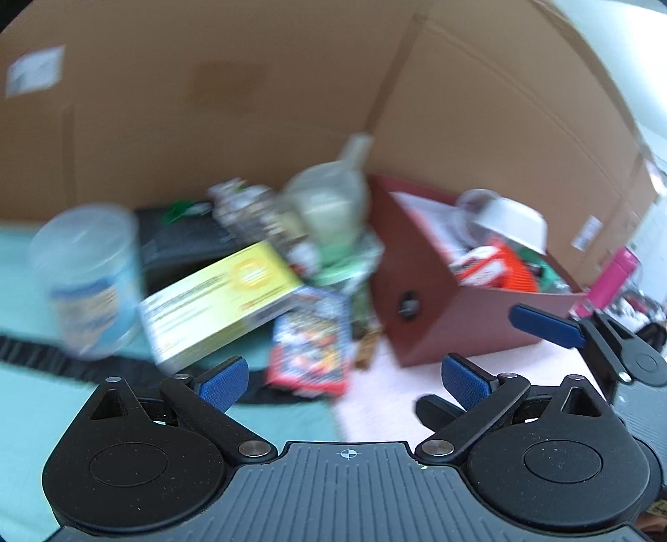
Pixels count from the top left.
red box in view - yes
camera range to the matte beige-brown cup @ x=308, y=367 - not in this picture
